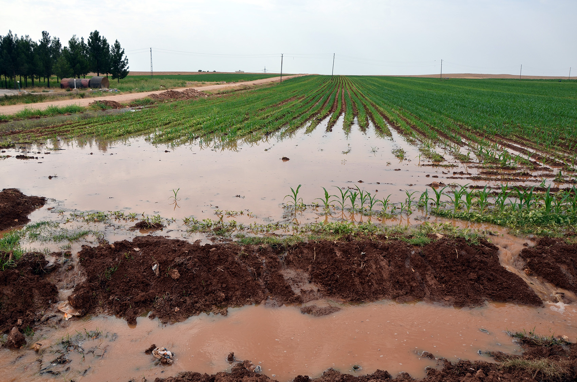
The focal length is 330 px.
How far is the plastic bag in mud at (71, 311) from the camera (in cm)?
395.1
